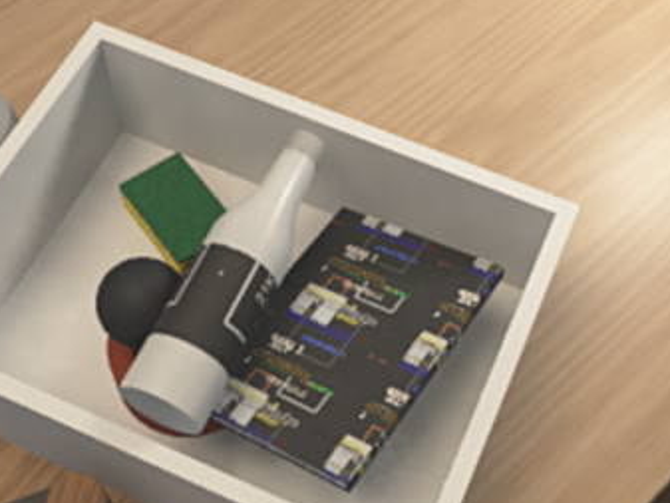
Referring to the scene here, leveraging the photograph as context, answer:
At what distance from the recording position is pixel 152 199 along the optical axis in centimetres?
82.8

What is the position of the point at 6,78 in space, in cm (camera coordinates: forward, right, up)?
(93.2, -29.7, 15.6)

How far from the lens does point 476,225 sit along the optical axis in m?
0.789

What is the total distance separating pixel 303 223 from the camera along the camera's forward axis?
2.820 ft

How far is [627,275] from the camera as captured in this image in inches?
33.49

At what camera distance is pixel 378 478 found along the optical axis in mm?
748

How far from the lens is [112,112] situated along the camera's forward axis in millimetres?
867

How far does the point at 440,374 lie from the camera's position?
79.3 centimetres

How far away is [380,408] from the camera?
0.675m

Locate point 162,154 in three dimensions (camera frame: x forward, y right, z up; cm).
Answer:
(89.1, -15.0, 8.4)
